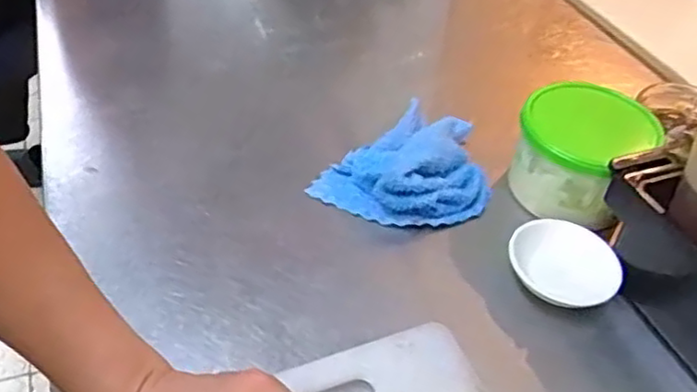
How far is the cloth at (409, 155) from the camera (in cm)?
53.9
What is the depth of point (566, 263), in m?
0.464
